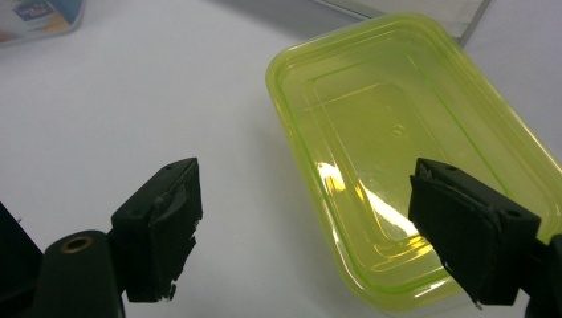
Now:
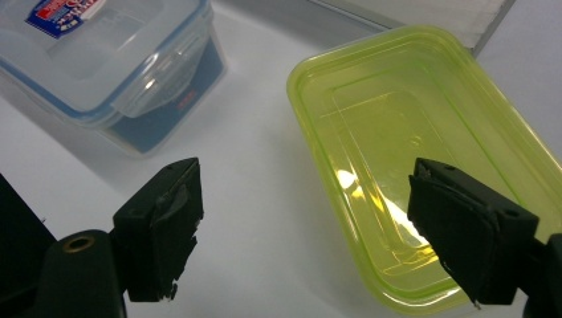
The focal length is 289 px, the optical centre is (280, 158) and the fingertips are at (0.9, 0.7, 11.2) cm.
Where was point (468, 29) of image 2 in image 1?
[454, 19]
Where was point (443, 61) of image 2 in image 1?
[429, 51]
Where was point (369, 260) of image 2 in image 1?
[350, 256]
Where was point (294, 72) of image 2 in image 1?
[274, 62]
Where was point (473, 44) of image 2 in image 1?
[460, 33]
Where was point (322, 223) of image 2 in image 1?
[303, 218]
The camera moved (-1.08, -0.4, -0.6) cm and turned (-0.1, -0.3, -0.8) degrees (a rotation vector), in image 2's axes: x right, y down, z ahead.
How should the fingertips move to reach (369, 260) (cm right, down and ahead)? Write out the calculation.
Same point in image 1: (350, 256)
Lens distortion: small
Without the rotation = (350, 256) rotated by (0.1, 0.3, 0.8) degrees = (350, 257)
Shift in x = 350 - 369 = -19 px
Pixels from centre = 350 - 280 = 70 px
Depth = (focal length × move right - pixels from centre × move ahead) / shift = (289 × (-1.08) - 70 × (-0.6)) / (-19) = (-312.12 - (-42)) / (-19) = -270.12 / (-19) = 14.2 cm
Right of the camera = (x - centre x) × depth / focal length = (369 - 280) × 14.2 / 289 = 4.4 cm
Down from the camera = (y - centre y) × depth / focal length = (260 - 158) × 14.2 / 289 = 5.0 cm
From the fingertips = (right, down, depth) - fingertips = (4.4, 5.0, 14.2) - (0.9, 0.7, 11.2) = (3.5, 4.3, 3.0) cm
If I closed now, would that point be between the fingertips? no
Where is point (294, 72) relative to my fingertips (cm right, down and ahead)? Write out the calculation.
Same point in image 1: (274, 62)
Lens distortion: small
Without the rotation = (274, 62) rotated by (0.1, 0.3, 0.8) degrees = (277, 61)
Shift in x = 277 - 294 = -17 px
Pixels from centre = 277 - 280 = -3 px
Depth = (focal length × move right - pixels from centre × move ahead) / shift = (289 × (-1.08) - (-3) × (-0.6)) / (-17) = (-312.12 - 1.8) / (-17) = -313.92 / (-17) = 18.5 cm
Right of the camera = (x - centre x) × depth / focal length = (294 - 280) × 18.5 / 289 = 0.9 cm
Down from the camera = (y - centre y) × depth / focal length = (72 - 158) × 18.5 / 289 = -5.5 cm
From the fingertips = (right, down, depth) - fingertips = (0.9, -5.5, 18.5) - (0.9, 0.7, 11.2) = (0.0, -6.2, 7.3) cm
If I closed now, would that point be between the fingertips? no
